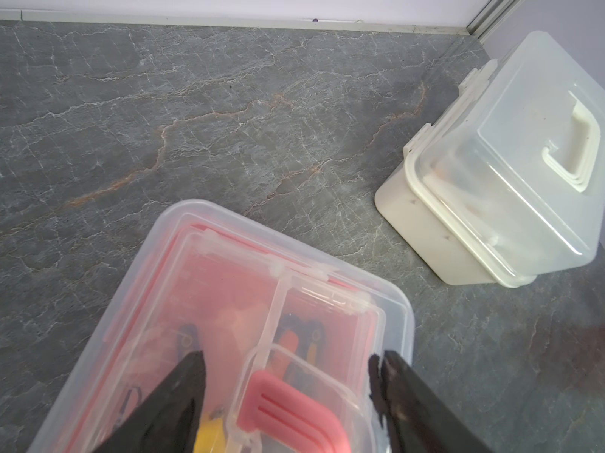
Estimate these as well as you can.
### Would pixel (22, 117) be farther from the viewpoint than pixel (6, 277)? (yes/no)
Yes

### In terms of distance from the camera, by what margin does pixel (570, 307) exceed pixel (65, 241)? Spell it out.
Eighteen centimetres

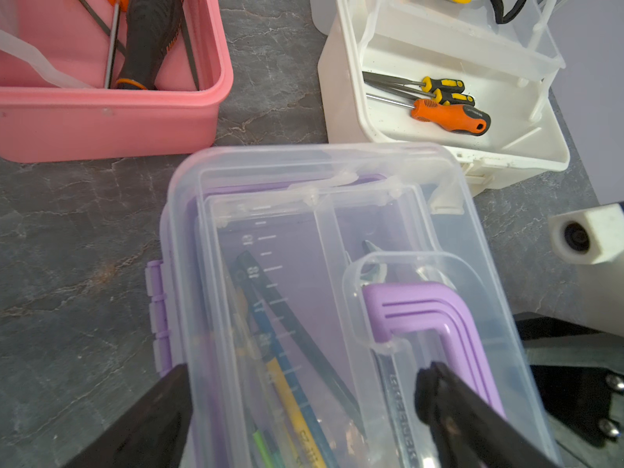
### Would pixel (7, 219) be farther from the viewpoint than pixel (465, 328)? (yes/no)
Yes

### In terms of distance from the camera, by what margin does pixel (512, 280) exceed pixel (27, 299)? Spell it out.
Seventeen centimetres

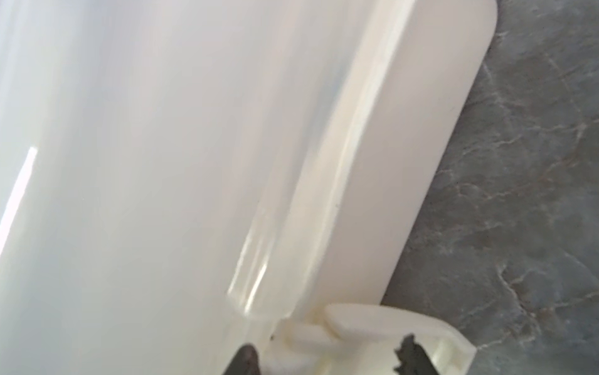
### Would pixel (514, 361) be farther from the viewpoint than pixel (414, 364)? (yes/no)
Yes

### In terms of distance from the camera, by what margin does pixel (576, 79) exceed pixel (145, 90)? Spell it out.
Six centimetres

